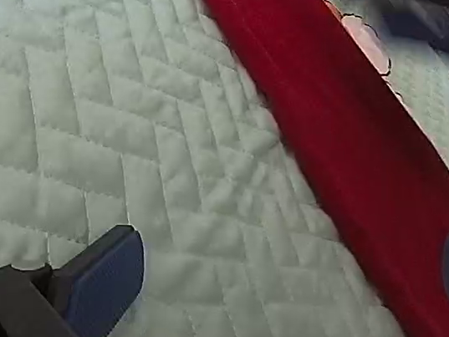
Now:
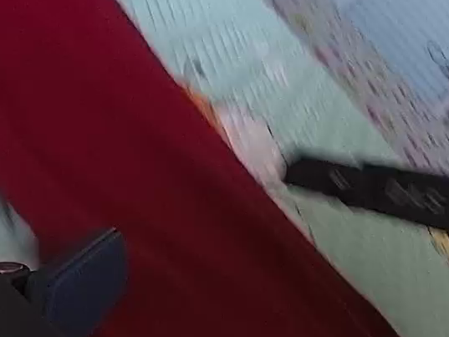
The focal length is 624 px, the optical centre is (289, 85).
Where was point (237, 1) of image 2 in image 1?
out of view
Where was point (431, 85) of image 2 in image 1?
out of view
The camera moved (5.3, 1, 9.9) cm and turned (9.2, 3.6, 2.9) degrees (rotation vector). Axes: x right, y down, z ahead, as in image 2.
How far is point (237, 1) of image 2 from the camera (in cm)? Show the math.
In image 1: out of view, so can't triangulate
Estimated depth ≈ 57.6 cm
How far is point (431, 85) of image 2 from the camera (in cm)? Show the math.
In image 1: out of view, so can't triangulate
Estimated depth ≈ 224.6 cm
